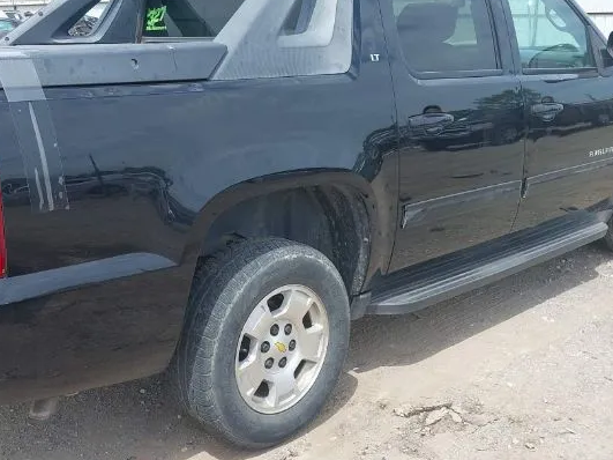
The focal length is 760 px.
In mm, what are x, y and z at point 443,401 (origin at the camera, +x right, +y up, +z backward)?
(610, -766, -3514)

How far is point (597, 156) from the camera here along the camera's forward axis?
15.1ft

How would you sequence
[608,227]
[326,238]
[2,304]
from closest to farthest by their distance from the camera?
[2,304] < [326,238] < [608,227]

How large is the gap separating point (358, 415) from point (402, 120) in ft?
4.24

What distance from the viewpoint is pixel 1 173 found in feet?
7.06

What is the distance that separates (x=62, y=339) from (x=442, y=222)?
1917 millimetres

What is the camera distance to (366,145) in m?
3.14

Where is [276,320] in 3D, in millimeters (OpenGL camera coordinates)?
(-120, -355, -3013)

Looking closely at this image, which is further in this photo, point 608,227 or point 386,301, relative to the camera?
point 608,227

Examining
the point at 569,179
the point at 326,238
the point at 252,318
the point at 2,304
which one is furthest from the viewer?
the point at 569,179

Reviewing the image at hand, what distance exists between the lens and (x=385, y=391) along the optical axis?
3.62 meters

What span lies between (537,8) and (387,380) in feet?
7.64

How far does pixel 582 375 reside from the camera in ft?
12.4

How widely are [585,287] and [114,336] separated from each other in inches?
136

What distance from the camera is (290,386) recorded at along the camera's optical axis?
3.12 metres

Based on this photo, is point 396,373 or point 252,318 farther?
point 396,373

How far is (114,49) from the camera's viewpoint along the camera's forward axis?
98.2 inches

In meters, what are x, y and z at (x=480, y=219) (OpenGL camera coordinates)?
(0.86, 0.06, -3.87)

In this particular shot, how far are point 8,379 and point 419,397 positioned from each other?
75.3 inches

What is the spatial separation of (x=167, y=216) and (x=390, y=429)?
55.8 inches

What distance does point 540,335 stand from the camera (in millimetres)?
4244

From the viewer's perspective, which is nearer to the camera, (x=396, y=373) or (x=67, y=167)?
(x=67, y=167)

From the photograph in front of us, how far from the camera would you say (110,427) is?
10.8ft
